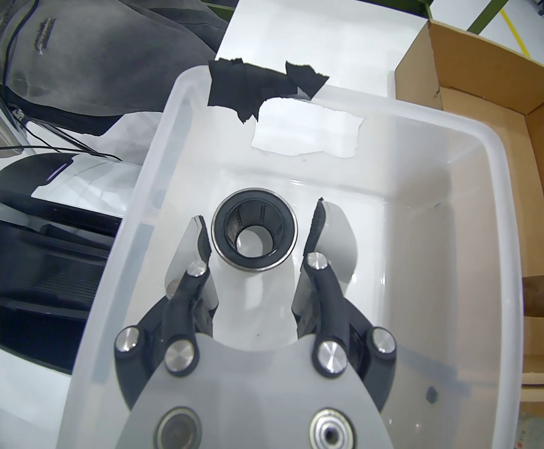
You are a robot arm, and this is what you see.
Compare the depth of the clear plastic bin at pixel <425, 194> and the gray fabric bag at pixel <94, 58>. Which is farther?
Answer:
The gray fabric bag.
